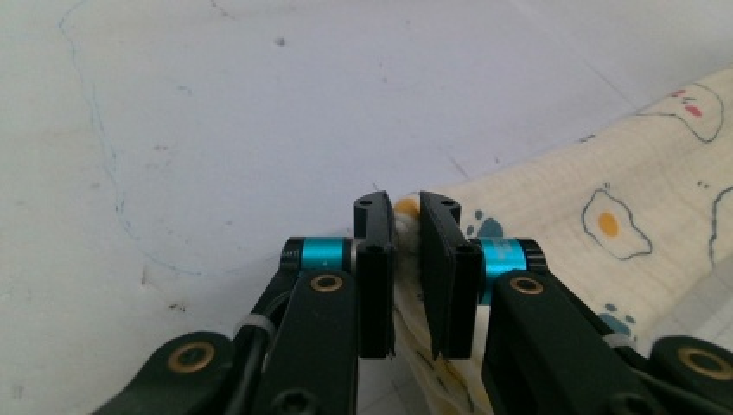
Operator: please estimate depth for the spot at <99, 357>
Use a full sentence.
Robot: From the viewpoint of this photo, the spot at <99, 357> is 10.6cm away.
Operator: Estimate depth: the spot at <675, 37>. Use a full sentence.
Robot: The range from the camera to the spot at <675, 37> is 30.4cm.
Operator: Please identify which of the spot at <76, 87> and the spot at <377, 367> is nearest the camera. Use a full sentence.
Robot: In the comparison between the spot at <76, 87> and the spot at <377, 367>, the closer to the camera is the spot at <377, 367>.
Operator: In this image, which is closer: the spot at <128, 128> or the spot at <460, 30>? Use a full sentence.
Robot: Of the spot at <460, 30> and the spot at <128, 128>, the one nearer the lens is the spot at <128, 128>.
